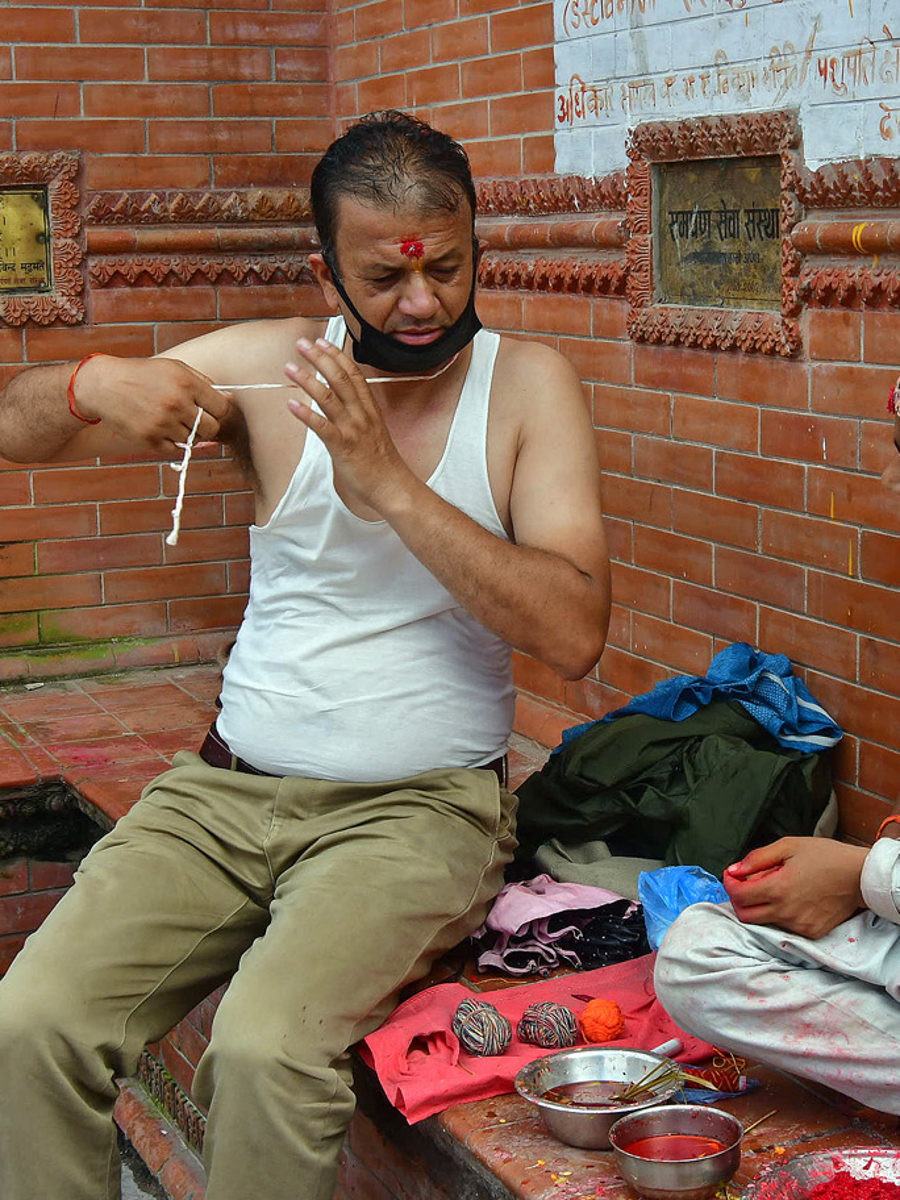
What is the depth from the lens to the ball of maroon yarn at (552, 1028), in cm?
308.0
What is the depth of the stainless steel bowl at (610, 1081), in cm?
291.8
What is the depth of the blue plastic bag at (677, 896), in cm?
336.7
